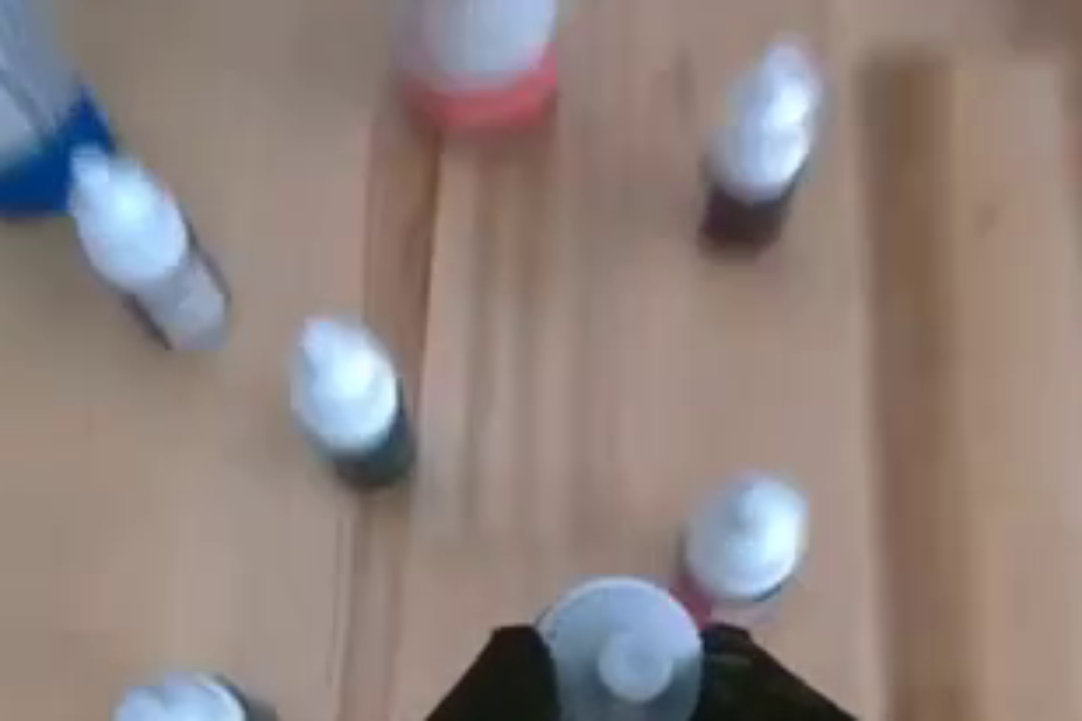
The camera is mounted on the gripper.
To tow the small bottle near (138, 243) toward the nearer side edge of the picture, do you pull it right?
no
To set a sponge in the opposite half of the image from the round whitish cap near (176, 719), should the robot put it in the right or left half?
right
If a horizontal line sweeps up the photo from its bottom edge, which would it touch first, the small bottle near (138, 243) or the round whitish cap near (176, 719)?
the round whitish cap
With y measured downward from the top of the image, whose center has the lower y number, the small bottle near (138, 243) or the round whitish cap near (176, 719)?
the small bottle
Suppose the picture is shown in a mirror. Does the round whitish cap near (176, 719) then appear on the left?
no
